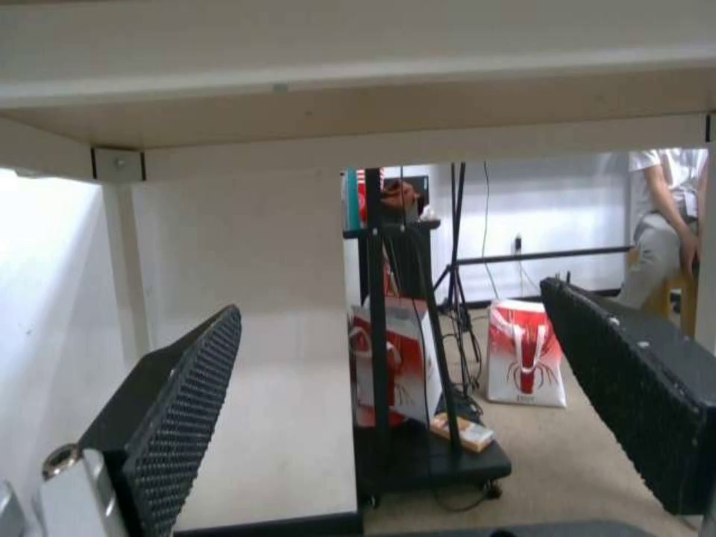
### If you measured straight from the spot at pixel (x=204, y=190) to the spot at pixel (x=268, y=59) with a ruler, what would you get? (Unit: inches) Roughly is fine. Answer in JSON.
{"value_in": 24}

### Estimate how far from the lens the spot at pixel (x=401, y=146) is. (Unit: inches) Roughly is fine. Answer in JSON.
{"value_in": 28}

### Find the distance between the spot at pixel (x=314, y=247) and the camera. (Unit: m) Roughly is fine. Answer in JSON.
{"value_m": 0.84}

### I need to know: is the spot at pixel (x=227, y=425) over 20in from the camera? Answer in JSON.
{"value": true}

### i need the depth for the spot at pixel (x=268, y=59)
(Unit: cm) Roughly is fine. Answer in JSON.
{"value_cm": 26}

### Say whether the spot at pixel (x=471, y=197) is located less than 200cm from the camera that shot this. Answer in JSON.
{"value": false}

